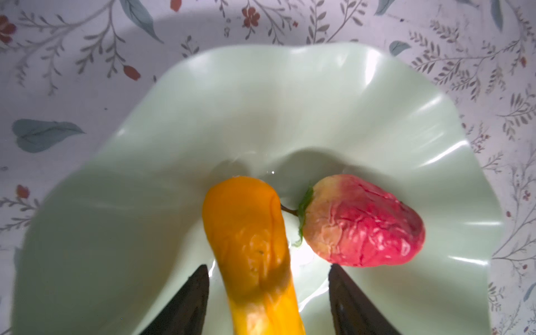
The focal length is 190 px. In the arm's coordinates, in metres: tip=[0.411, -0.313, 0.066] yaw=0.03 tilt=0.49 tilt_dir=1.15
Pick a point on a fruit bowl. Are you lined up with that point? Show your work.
Fruit bowl: pixel (289, 116)
Spot straight below the gripper: (266, 276)
Gap right in the image ≈ 0.015 m
Gap up in the image ≈ 0.077 m
Image right, in the arm's axes = (cos(yaw), sin(yaw)) = (cos(0.03), sin(0.03)) = (1.000, 0.030)
Image up, in the arm's axes = (-sin(yaw), cos(yaw)) = (-0.030, 1.000)
Move = gap right × image right + gap up × image up = 0.015 × (1.000, 0.030) + 0.077 × (-0.030, 1.000) = (0.013, 0.077) m
New position = tip + move = (0.411, -0.313) + (0.013, 0.077) = (0.424, -0.236) m
Distance to move = √(0.013² + 0.077²) = 0.078 m
Lined up (within 0.02 m)? 0.078 ≥ 0.02, so no
